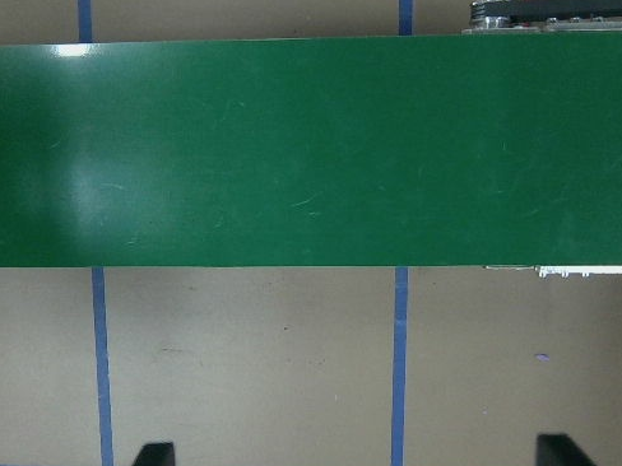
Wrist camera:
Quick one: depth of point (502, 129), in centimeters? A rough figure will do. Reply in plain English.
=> It's about 38 centimeters away.
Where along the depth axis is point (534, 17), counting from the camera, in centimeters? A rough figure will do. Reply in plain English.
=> Around 38 centimeters.
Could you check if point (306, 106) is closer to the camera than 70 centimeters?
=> yes
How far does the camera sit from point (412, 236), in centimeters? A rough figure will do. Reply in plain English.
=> The depth is 39 centimeters.
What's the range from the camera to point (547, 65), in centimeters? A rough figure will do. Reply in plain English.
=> 37 centimeters from the camera.
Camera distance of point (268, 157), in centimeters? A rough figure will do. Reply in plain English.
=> Roughly 39 centimeters.
